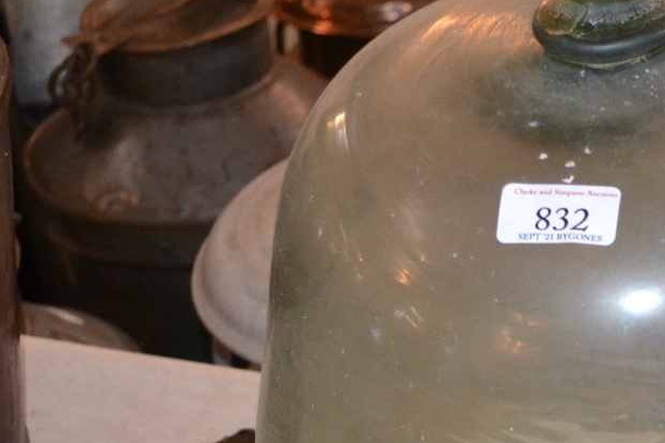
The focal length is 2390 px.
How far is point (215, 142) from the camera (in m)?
1.760
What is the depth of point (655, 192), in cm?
95.7
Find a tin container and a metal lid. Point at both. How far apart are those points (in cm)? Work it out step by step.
Tin container: pixel (159, 146), depth: about 175.7 cm
Metal lid: pixel (169, 38), depth: about 175.9 cm
Gap across the image: about 8.0 cm
Depth gap = 175.9 - 175.7 = 0.2 cm
Total distance = sqrt(gap across the image^2 + depth gap^2) = sqrt(8.0^2 + 0.2^2) = 8.0 cm
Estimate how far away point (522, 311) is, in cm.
96.0
